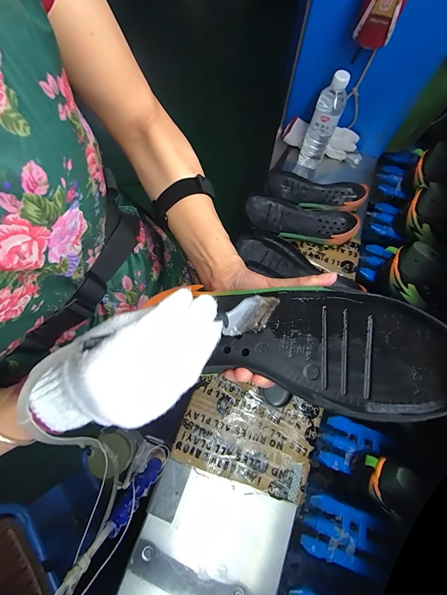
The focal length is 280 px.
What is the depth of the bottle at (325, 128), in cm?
64.8
